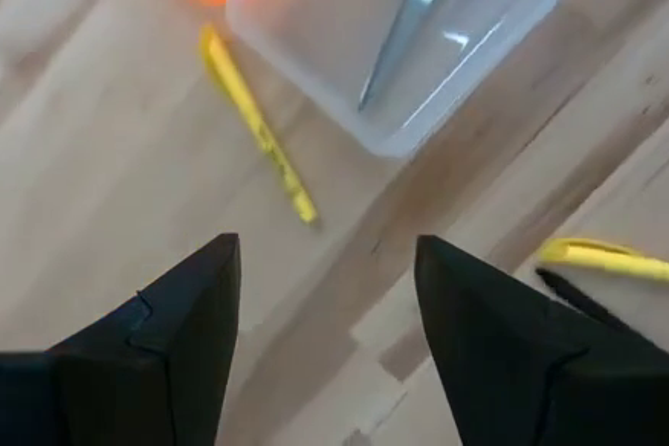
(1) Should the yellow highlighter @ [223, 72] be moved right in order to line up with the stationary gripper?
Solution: yes
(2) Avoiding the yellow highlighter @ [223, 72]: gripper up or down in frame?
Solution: down
